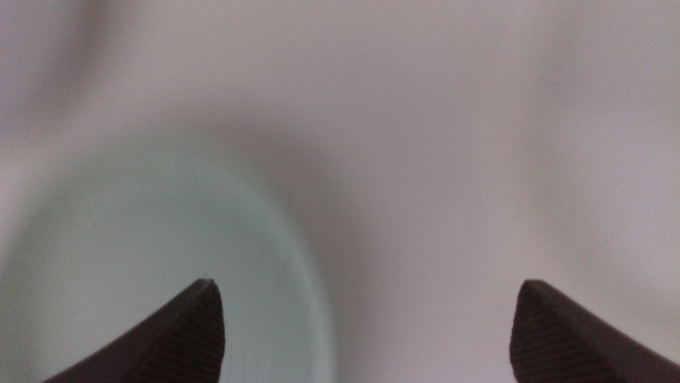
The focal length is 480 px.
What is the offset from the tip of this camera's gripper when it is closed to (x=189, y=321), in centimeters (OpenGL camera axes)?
(-3.6, 0.6, 2.1)

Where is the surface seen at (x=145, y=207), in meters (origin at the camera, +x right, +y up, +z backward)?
(-0.090, -0.007, -0.231)

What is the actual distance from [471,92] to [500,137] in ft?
0.075

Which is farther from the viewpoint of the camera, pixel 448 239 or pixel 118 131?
pixel 118 131

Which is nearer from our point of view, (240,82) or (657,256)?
(657,256)

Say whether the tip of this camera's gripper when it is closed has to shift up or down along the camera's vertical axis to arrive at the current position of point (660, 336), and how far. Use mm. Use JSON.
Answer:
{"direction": "down", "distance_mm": 23}

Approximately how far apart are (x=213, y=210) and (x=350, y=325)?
0.081m

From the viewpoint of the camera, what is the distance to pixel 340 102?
0.710ft

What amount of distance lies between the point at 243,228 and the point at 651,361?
168mm

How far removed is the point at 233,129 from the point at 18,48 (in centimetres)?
12.7

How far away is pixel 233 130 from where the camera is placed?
225 millimetres

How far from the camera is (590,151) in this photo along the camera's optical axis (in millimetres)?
193

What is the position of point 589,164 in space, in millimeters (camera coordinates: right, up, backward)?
(103, 12, -193)

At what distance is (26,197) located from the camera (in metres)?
0.245

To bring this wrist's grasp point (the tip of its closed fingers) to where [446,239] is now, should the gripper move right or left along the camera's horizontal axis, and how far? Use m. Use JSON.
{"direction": "right", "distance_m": 0.041}

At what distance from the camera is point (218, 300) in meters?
0.118

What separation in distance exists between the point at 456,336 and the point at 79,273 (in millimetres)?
181

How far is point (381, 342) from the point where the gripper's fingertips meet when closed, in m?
0.097

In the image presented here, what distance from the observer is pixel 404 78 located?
0.689ft

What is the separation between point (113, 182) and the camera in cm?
23.6

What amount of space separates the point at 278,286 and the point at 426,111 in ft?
0.332

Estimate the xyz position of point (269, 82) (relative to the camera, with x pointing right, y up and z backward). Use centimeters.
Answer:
(-3.0, 5.2, -22.3)

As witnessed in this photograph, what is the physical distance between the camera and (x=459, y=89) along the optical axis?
8.06 inches

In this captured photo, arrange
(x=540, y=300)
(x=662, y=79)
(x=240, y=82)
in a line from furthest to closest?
(x=240, y=82) → (x=662, y=79) → (x=540, y=300)

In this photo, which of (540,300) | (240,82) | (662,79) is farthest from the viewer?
(240,82)

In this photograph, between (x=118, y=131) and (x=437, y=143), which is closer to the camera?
(x=437, y=143)

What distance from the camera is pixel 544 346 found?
0.331 feet
